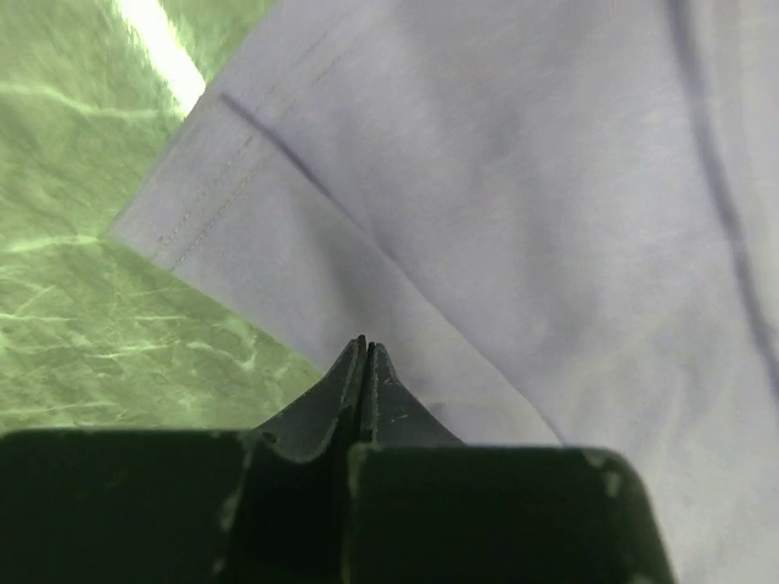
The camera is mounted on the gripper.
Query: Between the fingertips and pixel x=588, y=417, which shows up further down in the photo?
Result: Pixel x=588, y=417 is further down in the photo.
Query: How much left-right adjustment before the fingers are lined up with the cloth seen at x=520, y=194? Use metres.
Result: Probably 0.049 metres to the right.
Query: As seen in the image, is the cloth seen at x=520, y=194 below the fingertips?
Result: No.
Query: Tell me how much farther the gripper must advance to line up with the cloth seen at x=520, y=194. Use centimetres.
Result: About 4.4 centimetres along the axis.
